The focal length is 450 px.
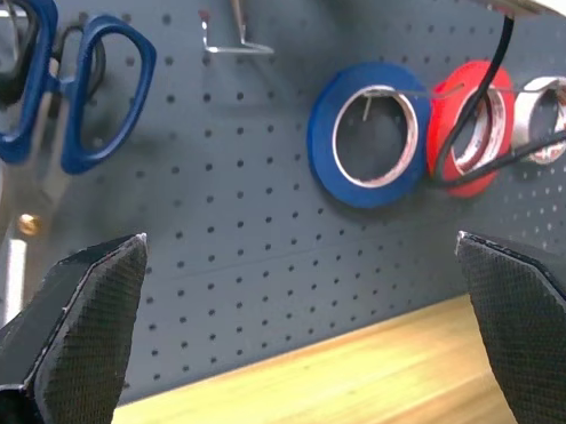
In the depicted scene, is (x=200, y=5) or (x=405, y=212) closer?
(x=200, y=5)

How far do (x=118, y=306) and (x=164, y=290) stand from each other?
0.27m

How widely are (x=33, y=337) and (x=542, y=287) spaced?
0.264 feet

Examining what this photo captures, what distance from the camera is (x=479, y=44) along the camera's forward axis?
1.340 ft

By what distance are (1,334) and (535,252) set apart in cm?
9.3

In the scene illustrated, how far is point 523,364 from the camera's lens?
0.268 ft

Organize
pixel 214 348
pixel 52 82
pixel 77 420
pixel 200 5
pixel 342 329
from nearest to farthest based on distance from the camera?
pixel 77 420 → pixel 52 82 → pixel 200 5 → pixel 214 348 → pixel 342 329

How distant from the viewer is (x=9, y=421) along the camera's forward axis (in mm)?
56

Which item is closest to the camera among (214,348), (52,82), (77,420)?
(77,420)

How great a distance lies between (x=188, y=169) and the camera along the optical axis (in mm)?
315

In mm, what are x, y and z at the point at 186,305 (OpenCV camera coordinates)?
(-78, 76, 362)

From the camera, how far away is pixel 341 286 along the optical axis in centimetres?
43.5

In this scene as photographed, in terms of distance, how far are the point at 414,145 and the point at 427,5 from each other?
0.11 meters

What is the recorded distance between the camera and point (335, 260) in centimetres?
41.9

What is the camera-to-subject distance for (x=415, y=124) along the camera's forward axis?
375mm

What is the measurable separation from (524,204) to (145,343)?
0.44 m

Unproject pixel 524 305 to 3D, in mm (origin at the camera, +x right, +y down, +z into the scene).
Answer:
(43, 17, 82)

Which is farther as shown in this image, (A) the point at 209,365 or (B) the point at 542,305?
(A) the point at 209,365

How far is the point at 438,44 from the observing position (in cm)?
38.5

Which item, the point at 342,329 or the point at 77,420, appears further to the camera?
the point at 342,329

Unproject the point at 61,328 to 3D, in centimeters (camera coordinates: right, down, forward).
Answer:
(-3.2, 1.7, 6.4)

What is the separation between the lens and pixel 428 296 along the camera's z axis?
0.50 metres
